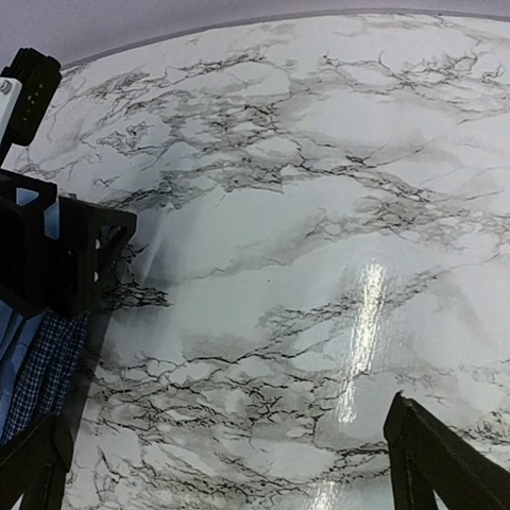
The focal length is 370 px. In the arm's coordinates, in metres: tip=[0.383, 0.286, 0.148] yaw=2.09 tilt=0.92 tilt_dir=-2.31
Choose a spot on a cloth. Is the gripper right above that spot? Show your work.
Cloth: pixel (46, 377)
Where the gripper would land: (302, 413)
Gap right in the picture ≈ -0.172 m
Gap up in the picture ≈ 0.021 m
Picture right, in the arm's axes = (cos(yaw), sin(yaw)) = (cos(2.09), sin(2.09)) = (-0.496, 0.868)
Picture up, in the arm's axes = (-sin(yaw), cos(yaw)) = (-0.868, -0.496)
Move = gap right × picture right + gap up × picture up = -0.172 × (-0.496, 0.868) + 0.021 × (-0.868, -0.496) = (0.067, -0.160) m
New position = tip + move = (0.383, 0.286) + (0.067, -0.160) = (0.450, 0.126) m
Length of the move = √(0.067² + (-0.160)²) = 0.173 m
Lined up (within 0.02 m)? 0.173 ≥ 0.02, so no
